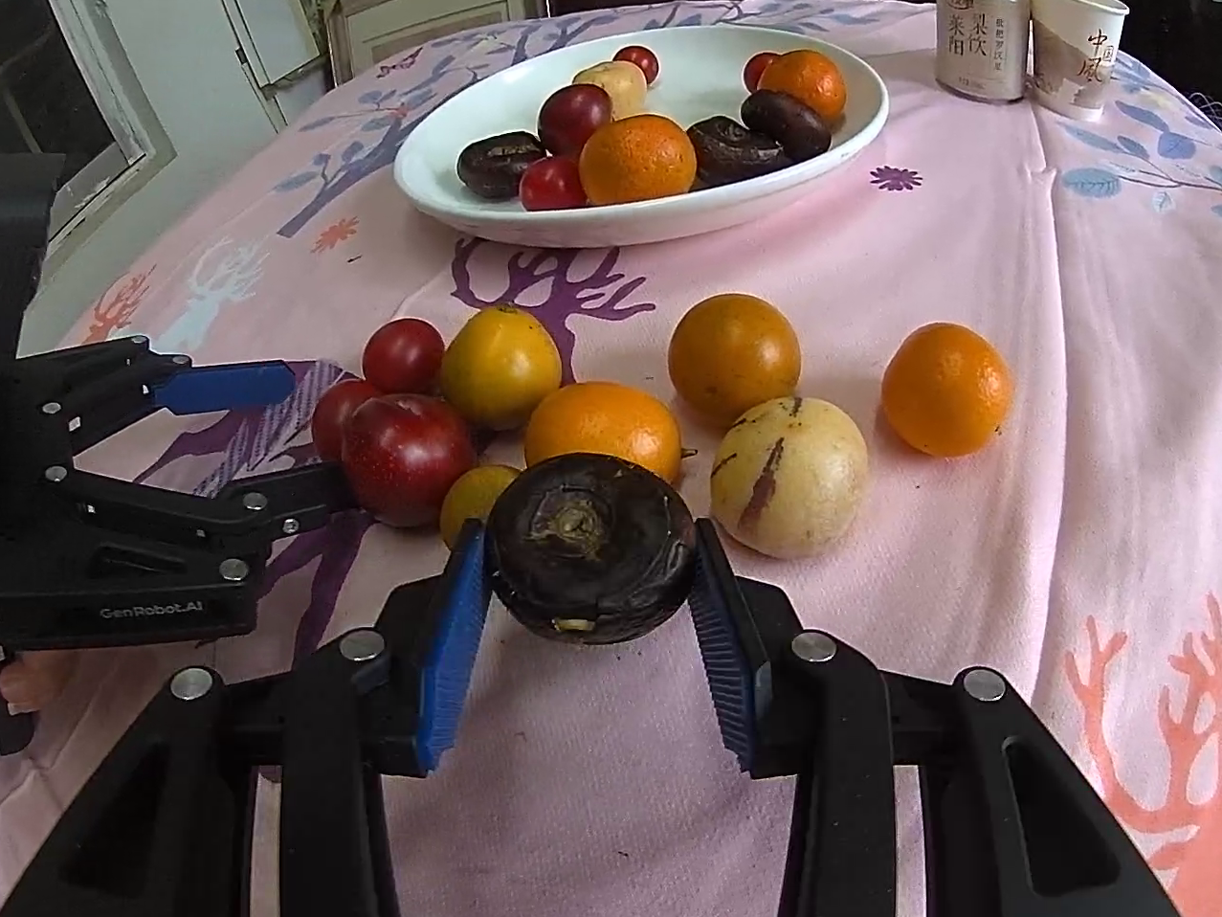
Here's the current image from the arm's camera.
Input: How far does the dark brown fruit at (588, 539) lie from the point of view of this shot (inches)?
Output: That's 4.3 in.
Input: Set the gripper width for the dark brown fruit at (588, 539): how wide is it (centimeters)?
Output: About 4.0 cm, judging by the image.
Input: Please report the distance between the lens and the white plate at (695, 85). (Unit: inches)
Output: 13.1 in or so.
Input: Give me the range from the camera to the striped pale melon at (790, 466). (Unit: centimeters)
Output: I'd say 12.4 cm.
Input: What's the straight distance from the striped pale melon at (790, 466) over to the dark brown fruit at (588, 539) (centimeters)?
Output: It's about 4.8 cm.
